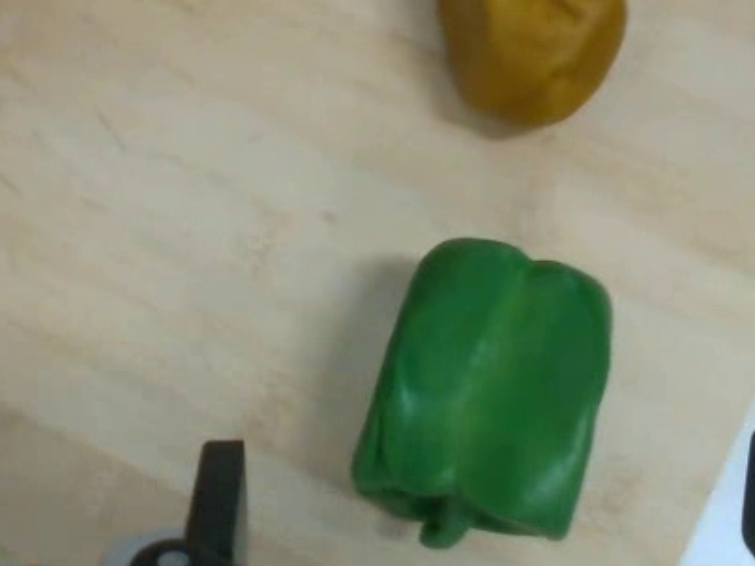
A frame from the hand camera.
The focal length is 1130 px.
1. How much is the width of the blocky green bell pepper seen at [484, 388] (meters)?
About 0.059 m.
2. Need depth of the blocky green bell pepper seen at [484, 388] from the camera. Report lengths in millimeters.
About 303 mm.
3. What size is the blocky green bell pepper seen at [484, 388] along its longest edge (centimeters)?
About 8.7 cm.
